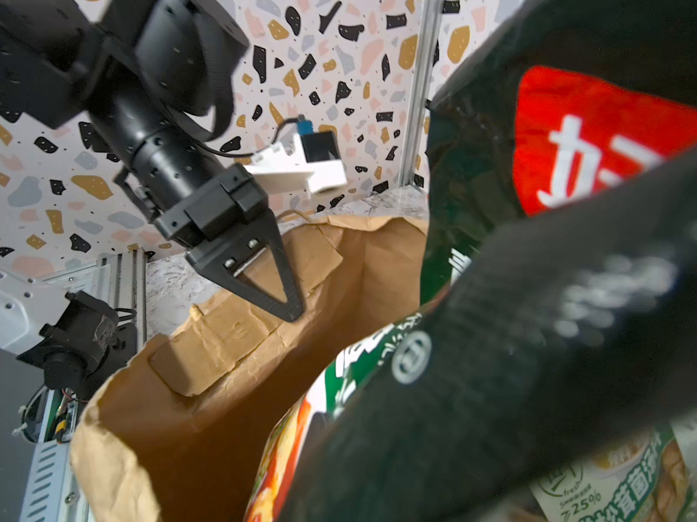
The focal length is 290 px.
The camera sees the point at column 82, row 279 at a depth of 0.574m.
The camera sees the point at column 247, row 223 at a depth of 0.197m.
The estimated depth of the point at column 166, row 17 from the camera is 0.166m.
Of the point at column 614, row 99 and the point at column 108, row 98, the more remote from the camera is the point at column 108, row 98.
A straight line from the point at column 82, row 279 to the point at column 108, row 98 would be 0.572m long.
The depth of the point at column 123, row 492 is 0.117m.
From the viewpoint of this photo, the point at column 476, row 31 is 0.595m away.
